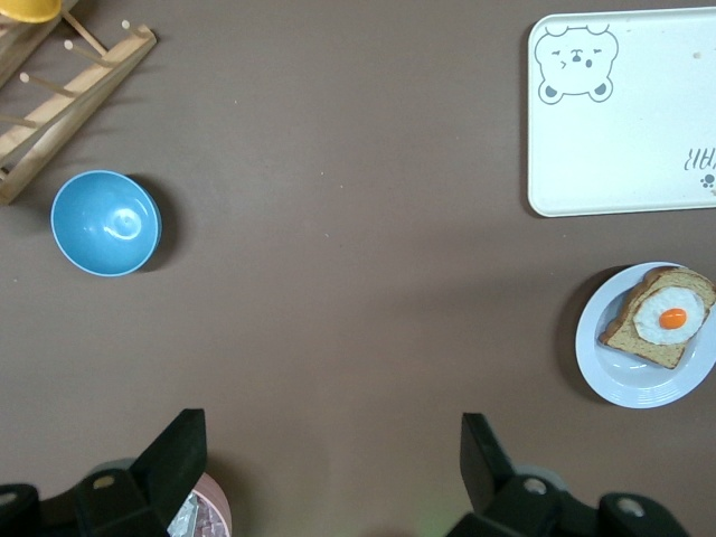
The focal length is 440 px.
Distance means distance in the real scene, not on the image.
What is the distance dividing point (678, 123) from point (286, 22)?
0.561 meters

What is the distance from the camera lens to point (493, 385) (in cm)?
66.1

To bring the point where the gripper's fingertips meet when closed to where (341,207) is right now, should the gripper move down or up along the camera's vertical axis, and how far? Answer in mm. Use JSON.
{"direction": "up", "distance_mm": 155}

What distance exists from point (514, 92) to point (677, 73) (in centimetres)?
22.9

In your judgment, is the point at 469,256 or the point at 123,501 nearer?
the point at 123,501

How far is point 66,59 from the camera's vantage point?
567 mm

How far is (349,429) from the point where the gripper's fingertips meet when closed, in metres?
0.528

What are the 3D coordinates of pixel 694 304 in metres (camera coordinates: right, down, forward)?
(0.461, 0.043, 0.595)

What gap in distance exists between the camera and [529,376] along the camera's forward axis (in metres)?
0.660

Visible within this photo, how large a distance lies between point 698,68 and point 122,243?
83.0cm

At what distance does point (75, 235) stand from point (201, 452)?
21.14 inches

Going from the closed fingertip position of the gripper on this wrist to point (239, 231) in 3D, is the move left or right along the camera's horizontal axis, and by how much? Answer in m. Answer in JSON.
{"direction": "left", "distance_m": 0.161}

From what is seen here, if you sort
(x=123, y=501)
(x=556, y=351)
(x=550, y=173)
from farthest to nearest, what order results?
(x=556, y=351)
(x=550, y=173)
(x=123, y=501)

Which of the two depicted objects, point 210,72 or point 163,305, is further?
point 163,305

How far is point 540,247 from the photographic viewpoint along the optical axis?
24.80 inches

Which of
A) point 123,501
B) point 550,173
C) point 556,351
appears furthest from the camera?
point 556,351

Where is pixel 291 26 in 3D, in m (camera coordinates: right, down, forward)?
(-0.093, -0.328, 0.571)

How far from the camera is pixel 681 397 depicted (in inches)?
26.56

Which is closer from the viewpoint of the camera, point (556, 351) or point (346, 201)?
point (346, 201)

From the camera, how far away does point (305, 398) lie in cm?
65.3

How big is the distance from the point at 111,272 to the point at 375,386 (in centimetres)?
40.0

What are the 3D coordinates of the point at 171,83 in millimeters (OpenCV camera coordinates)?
(-254, -255, 576)

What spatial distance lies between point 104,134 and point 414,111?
1.386 ft

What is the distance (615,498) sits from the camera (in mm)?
101

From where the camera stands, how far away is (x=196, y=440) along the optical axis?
145 mm

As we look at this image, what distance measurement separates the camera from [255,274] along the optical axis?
62.0 cm

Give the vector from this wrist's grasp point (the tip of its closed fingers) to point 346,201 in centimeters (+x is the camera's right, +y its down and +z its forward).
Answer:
(-1.1, -16.3, 44.5)
